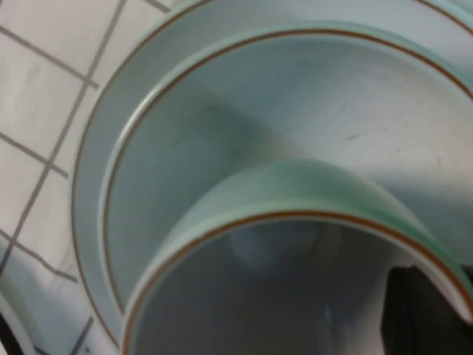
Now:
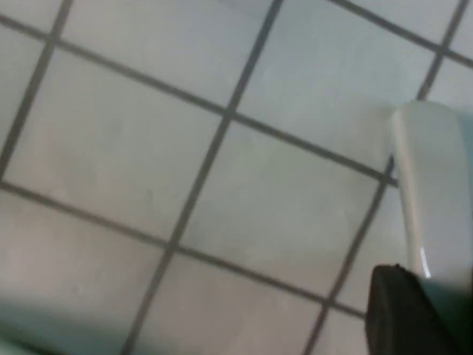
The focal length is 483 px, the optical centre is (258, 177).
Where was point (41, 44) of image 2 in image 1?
out of view
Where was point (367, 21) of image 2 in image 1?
out of view
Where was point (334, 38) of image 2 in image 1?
out of view
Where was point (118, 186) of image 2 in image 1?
out of view
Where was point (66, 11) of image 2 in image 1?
out of view
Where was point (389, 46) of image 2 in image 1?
out of view
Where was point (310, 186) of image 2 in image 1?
out of view
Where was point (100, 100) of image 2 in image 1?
out of view
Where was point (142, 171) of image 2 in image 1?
out of view
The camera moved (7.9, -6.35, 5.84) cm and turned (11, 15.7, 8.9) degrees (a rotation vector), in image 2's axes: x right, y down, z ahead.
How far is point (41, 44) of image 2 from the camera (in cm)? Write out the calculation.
Same point in image 1: out of view, so can't triangulate
Depth ≈ 12.6 cm
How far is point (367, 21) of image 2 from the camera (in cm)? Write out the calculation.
Same point in image 1: out of view, so can't triangulate
Depth ≈ 13.7 cm
